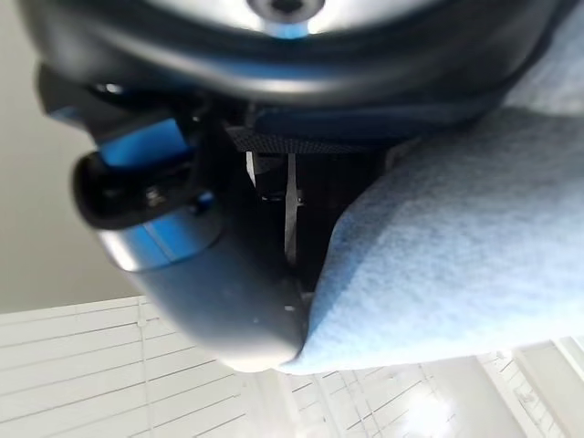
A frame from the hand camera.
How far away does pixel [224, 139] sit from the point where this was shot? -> 64 millimeters.
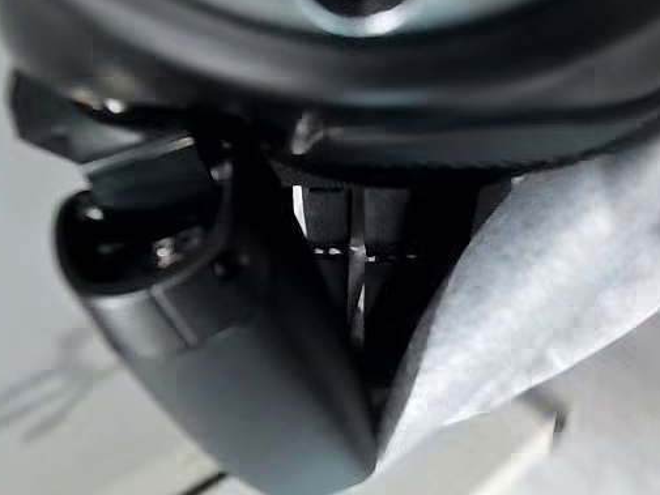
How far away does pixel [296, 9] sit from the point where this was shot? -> 54 millimeters.
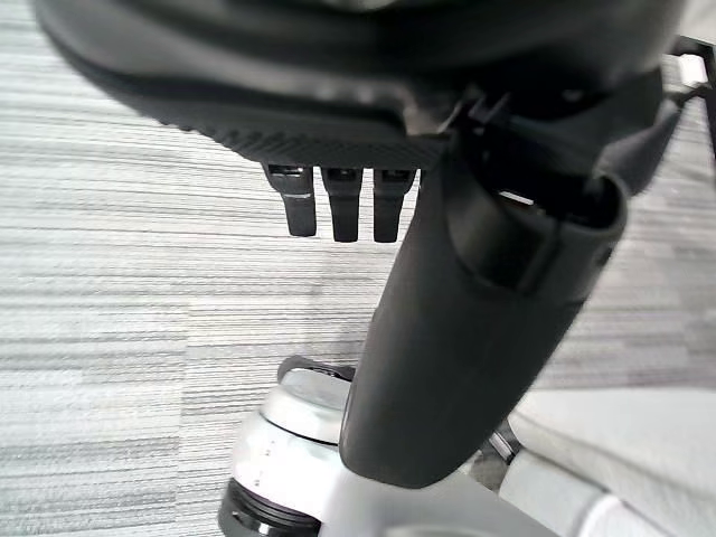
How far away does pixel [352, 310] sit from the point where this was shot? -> 624 millimeters.
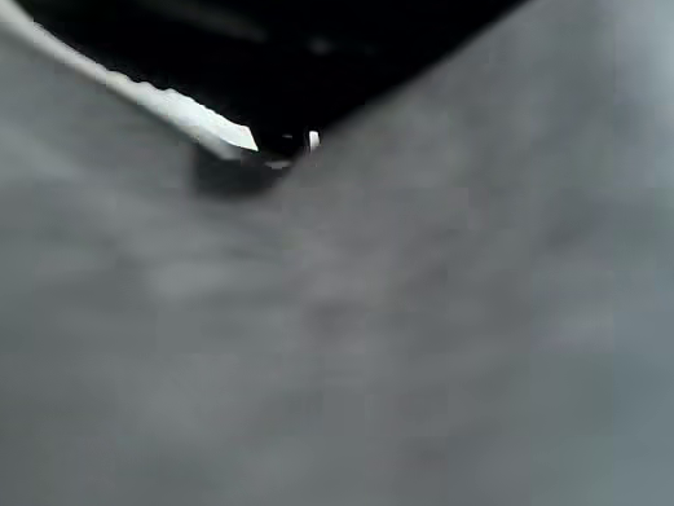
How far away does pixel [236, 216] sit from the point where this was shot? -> 78 millimeters.
